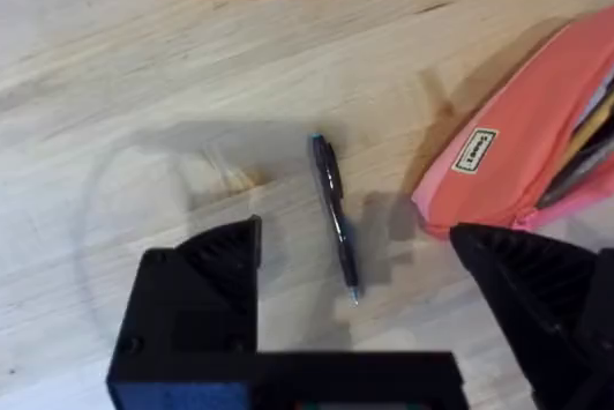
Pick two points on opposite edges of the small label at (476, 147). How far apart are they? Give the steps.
Physical size ≈ 4.0 cm
Opposite edges: (463, 172), (486, 129)
Apparent size = √((486 - 463)² + (172 - 129)²) = 49 px
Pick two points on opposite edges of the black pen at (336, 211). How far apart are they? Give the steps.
Physical size ≈ 14.3 cm
Opposite edges: (317, 134), (358, 299)
Apparent size = √((358 - 317)² + (299 - 134)²) = 170 px
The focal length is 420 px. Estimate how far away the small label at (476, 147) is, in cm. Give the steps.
Distance from the camera = focal length · physical size / apparent size = 420 · 4.0 / 49 = 34.3 cm
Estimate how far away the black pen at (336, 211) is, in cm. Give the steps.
Distance from the camera = focal length · physical size / apparent size = 420 · 14.3 / 170 = 35.3 cm
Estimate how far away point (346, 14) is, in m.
0.350
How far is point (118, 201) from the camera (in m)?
0.340
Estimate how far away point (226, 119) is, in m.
0.345
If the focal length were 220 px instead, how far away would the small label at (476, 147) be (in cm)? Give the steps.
Distance from the camera = focal length · physical size / apparent size = 220 · 4.0 / 49 = 18.0 cm
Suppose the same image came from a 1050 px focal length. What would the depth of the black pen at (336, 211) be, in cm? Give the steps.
Distance from the camera = focal length · physical size / apparent size = 1050 · 14.3 / 170 = 88.3 cm
